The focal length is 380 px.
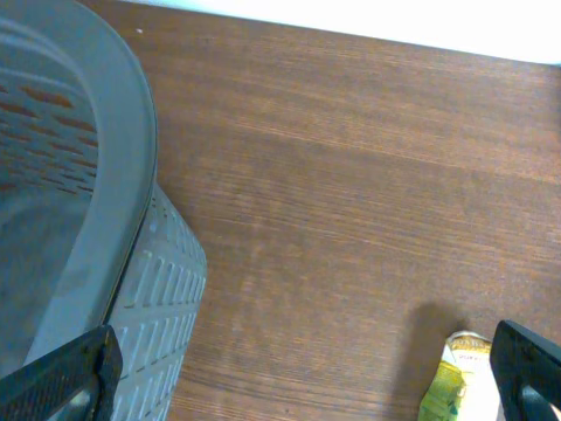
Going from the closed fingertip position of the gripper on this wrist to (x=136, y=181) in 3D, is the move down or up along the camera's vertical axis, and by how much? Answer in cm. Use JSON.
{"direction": "up", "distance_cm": 4.4}

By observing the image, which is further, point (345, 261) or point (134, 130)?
point (345, 261)

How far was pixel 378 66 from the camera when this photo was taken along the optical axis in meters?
0.45

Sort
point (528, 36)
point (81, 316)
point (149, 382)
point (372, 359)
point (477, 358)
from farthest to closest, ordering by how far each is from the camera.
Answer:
point (528, 36), point (372, 359), point (477, 358), point (149, 382), point (81, 316)

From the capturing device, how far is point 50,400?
0.07 metres

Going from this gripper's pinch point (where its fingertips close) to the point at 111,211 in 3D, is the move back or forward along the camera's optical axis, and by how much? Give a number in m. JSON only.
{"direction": "forward", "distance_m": 0.035}

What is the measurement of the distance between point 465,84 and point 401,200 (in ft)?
0.54

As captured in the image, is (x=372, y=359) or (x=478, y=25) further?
(x=478, y=25)

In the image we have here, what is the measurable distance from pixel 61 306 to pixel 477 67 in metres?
0.48

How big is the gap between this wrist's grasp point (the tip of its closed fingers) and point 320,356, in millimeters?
296

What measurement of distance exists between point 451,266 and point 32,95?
0.37m

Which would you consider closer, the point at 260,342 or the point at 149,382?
the point at 149,382

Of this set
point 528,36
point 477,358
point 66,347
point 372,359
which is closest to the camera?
point 66,347

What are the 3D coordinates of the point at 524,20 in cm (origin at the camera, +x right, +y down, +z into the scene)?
(26.4, -20.6, 38.9)

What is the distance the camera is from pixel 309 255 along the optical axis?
39.4 cm

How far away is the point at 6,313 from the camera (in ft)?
1.25

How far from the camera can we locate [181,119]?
447mm

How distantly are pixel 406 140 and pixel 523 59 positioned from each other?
18.3cm

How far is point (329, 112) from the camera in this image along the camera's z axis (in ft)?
1.43

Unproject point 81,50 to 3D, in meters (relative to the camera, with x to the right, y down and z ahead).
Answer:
(-0.074, -0.060, 0.147)

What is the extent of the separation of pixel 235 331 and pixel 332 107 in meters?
0.27

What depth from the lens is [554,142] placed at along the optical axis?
1.322 ft

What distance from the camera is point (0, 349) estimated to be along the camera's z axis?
37.2 centimetres

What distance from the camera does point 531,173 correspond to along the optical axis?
39.6 cm

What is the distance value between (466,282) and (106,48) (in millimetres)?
367

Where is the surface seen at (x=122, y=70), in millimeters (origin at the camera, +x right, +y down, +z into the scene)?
(-57, -51, 142)

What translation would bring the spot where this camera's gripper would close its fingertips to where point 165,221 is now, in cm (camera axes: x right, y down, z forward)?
(-7.3, -2.8, 13.2)
